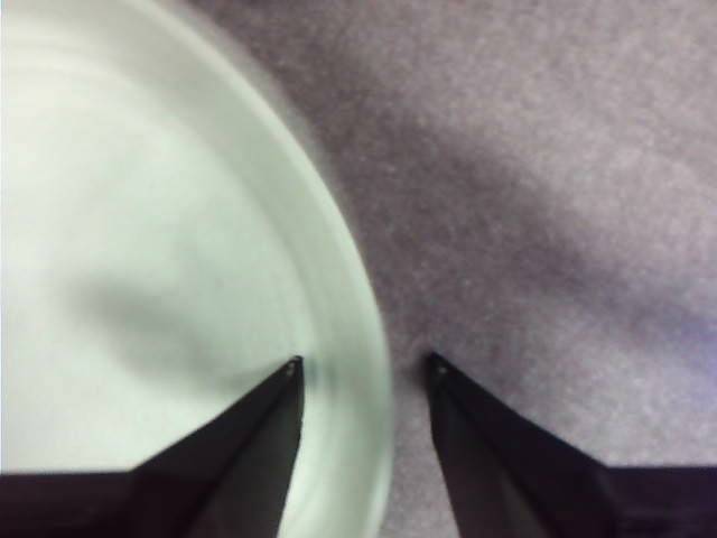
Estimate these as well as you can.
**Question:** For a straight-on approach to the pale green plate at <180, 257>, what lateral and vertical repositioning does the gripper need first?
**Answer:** left: 0.050 metres / up: 0.027 metres

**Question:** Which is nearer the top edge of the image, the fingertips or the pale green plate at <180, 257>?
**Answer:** the pale green plate at <180, 257>

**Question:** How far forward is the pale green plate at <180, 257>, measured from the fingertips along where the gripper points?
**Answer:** 0.014 metres

